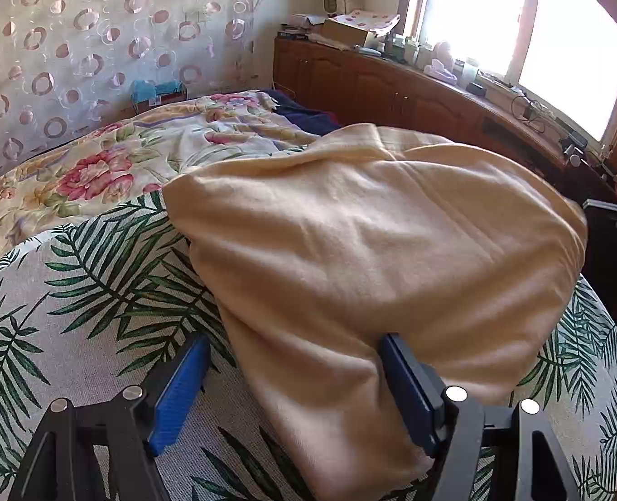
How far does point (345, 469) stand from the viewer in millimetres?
71

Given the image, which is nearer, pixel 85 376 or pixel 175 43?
pixel 85 376

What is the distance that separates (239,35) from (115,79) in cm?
84.7

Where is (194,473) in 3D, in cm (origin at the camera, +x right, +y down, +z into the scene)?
(-4.4, 8.7, 7.7)

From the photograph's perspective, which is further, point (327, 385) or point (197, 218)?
point (197, 218)

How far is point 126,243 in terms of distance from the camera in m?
0.147

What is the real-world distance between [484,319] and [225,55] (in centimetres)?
200.9

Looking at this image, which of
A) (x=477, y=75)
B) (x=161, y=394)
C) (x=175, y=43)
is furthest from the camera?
(x=175, y=43)

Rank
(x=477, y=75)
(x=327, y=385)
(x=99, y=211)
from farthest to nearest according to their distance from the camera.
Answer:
(x=477, y=75) → (x=99, y=211) → (x=327, y=385)

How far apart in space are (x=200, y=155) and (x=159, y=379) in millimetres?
766

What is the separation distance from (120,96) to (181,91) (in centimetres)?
40.5

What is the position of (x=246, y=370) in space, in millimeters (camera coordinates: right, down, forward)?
(-22, 42, 91)

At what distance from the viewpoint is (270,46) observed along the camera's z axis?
1616 millimetres

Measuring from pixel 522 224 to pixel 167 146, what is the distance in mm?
885

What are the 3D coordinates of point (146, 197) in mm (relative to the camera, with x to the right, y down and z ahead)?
(-119, -41, 179)

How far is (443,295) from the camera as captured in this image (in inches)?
4.10

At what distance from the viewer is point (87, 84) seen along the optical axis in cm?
102.6

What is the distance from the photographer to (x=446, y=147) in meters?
0.164

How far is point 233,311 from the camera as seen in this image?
97mm

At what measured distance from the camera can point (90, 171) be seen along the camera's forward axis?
2.077ft

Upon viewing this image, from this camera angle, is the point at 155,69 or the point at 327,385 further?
the point at 155,69

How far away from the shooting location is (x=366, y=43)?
1243 mm

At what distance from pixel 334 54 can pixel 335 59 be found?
0.035 m
